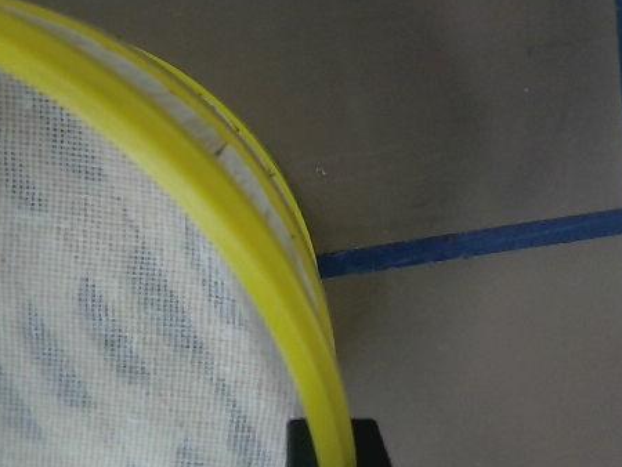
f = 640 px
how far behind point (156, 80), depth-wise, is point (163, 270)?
20 mm
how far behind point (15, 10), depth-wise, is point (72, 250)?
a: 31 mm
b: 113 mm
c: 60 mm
a
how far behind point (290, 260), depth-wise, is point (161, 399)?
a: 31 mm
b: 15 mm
a
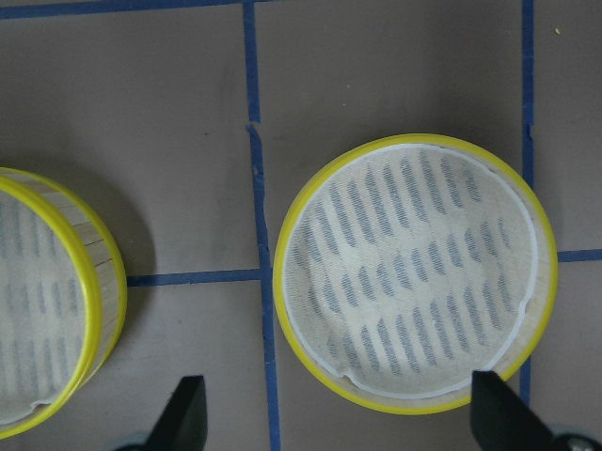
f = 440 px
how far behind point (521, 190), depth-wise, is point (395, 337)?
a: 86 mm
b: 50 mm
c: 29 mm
b
